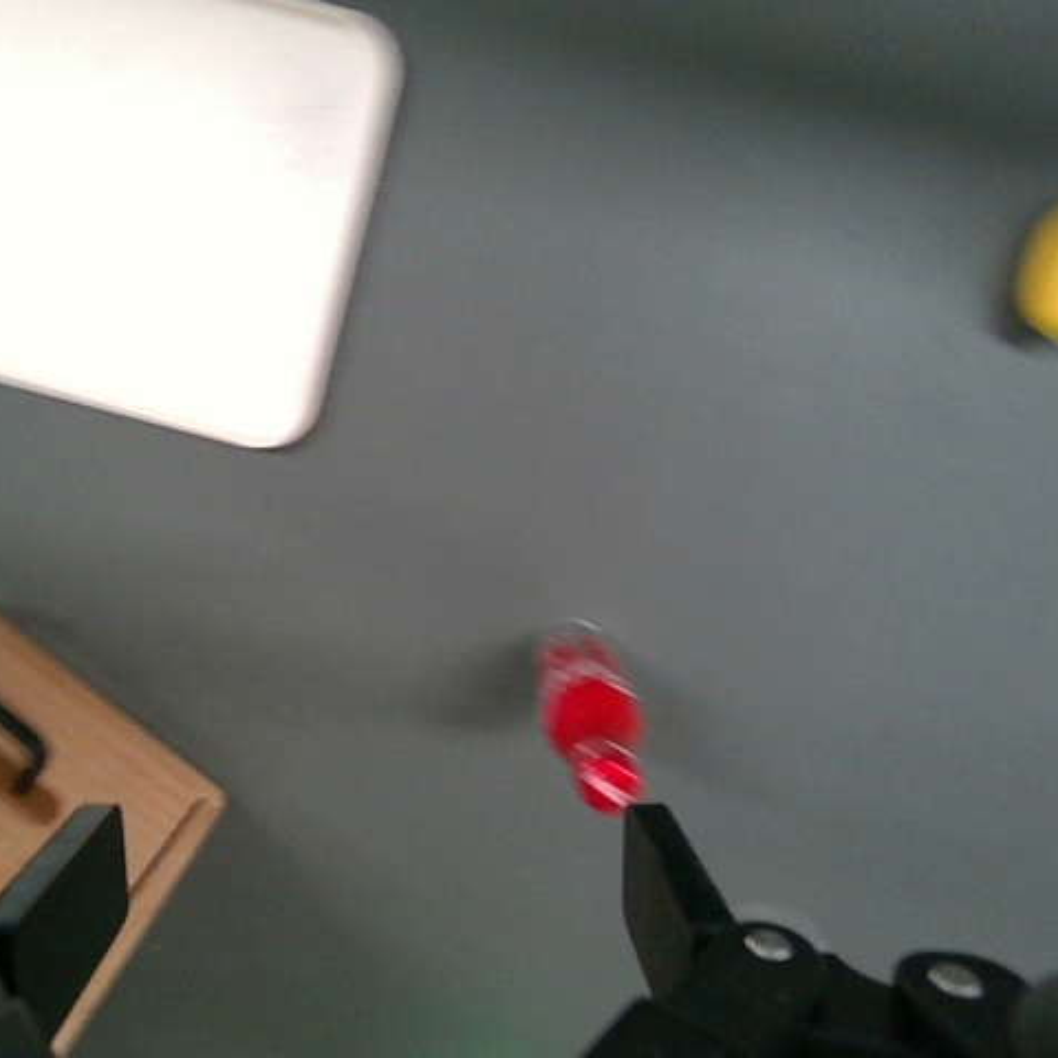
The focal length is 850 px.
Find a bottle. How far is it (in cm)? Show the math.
Location: (589, 715)
Edge pixels: (550, 744), (636, 696)
Span in the image = sqrt((636 - 550)^2 + (744 - 696)^2) = 98 px
Real span ≈ 5.5 cm
Distance = focal length * real span / span in the image = 850 * 5.5 / 98 = 47.7 cm
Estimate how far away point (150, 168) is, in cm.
53.7
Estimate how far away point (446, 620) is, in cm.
58.1
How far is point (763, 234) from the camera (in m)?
0.522
